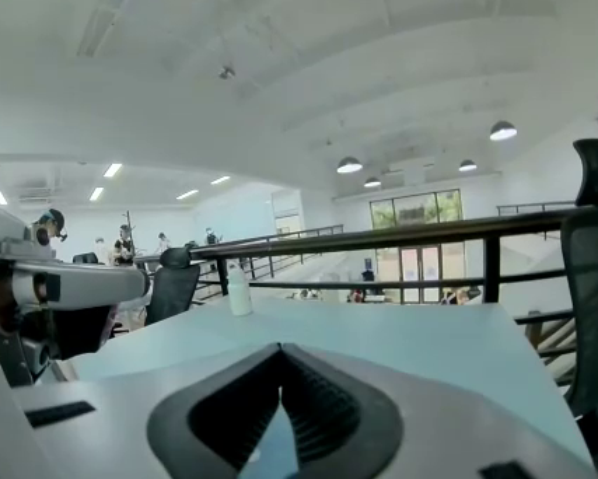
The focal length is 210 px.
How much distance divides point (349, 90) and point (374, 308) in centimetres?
414.9

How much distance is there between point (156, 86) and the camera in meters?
2.147

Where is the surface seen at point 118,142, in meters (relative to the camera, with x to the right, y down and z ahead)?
(-2.154, -1.186, 1.904)

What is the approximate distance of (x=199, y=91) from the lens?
272.5 centimetres

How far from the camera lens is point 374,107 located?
153.20 inches

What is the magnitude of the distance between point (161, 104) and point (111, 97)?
0.702m

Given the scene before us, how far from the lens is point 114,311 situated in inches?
5.83

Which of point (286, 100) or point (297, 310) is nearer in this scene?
point (297, 310)

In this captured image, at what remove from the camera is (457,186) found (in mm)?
5204

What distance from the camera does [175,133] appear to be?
2.539m

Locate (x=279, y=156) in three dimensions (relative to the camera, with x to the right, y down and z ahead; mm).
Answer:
(-418, -1837, 4450)

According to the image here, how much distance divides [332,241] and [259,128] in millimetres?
3830

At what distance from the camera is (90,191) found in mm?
3940

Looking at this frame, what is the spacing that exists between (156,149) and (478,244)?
7.550 m

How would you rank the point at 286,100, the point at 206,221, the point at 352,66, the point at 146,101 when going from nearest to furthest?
1. the point at 146,101
2. the point at 352,66
3. the point at 286,100
4. the point at 206,221

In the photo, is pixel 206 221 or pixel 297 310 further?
pixel 206 221

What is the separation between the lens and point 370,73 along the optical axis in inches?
119.50

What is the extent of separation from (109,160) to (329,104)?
3.847 meters

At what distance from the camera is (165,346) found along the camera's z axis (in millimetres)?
558

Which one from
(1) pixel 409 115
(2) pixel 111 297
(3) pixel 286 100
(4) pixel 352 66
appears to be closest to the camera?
(2) pixel 111 297

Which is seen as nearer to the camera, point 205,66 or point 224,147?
point 205,66

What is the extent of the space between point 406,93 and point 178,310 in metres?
4.958

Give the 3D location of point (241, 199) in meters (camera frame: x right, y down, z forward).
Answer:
(-1.641, -1.152, 5.862)
